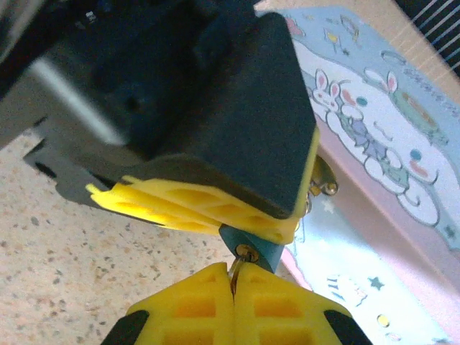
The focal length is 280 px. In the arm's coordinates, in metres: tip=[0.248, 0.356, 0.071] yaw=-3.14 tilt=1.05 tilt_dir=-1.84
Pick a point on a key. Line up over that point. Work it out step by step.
Key: pixel (236, 268)
Spot straight below the gripper: (185, 300)
Offset right in the picture ≈ -0.004 m
Offset up in the picture ≈ 0.002 m
Picture right, in the arm's axes = (cos(yaw), sin(yaw)) = (cos(-3.14), sin(-3.14)) = (-1.000, -0.002)
Picture up, in the arm's axes = (-sin(yaw), cos(yaw)) = (0.002, -1.000)
Move = offset right * picture right + offset up * picture up = -0.004 * (-1.000, -0.002) + 0.002 * (0.002, -1.000) = (0.004, -0.002) m
Target = tip + move = (0.248, 0.356) + (0.004, -0.002) = (0.252, 0.354) m
Distance to move = sqrt(0.004^2 + (-0.002)^2) = 0.004 m
Lined up already (within 0.02 m)? 0.004 < 0.02, so yes
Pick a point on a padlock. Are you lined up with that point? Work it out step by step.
Padlock: pixel (256, 247)
Spot straight below the gripper: (185, 300)
Offset right in the picture ≈ 0.002 m
Offset up in the picture ≈ 0.009 m
Picture right, in the arm's axes = (cos(yaw), sin(yaw)) = (cos(-3.14), sin(-3.14)) = (-1.000, -0.002)
Picture up, in the arm's axes = (-sin(yaw), cos(yaw)) = (0.002, -1.000)
Move = offset right * picture right + offset up * picture up = 0.002 * (-1.000, -0.002) + 0.009 * (0.002, -1.000) = (-0.002, -0.009) m
Target = tip + move = (0.248, 0.356) + (-0.002, -0.009) = (0.246, 0.347) m
Distance to move = sqrt((-0.002)^2 + (-0.009)^2) = 0.009 m
Lined up (within 0.02 m)? 0.009 < 0.02, so yes
